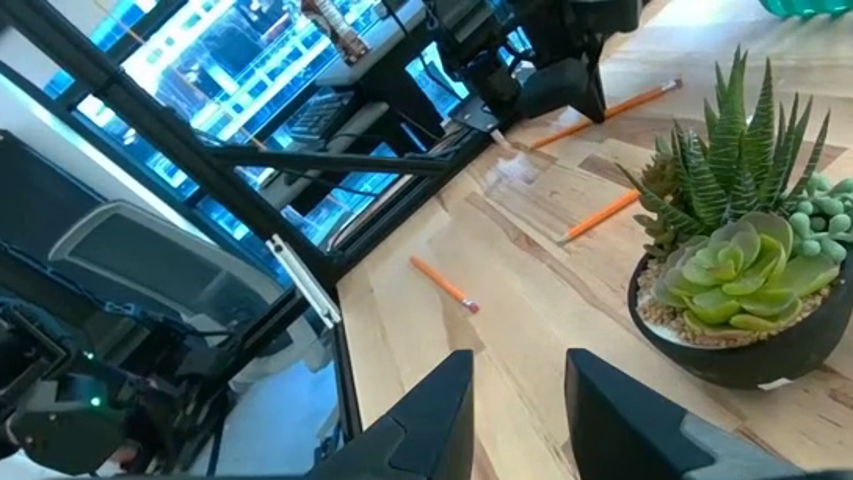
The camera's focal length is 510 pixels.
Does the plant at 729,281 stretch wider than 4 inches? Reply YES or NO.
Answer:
NO
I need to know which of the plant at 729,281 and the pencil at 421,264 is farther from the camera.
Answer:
The more distant is the pencil.
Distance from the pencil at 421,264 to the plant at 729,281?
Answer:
Looks like 16.2 inches.
